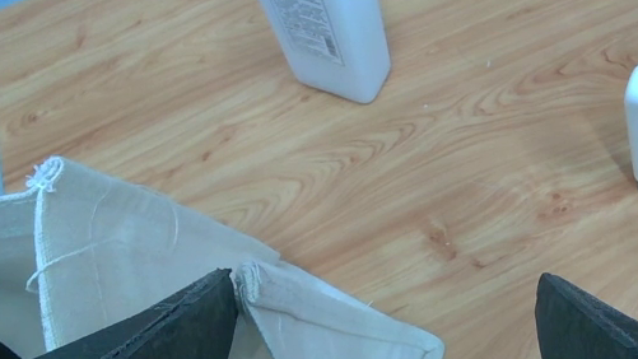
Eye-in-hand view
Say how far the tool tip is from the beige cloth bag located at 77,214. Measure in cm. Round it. about 8cm
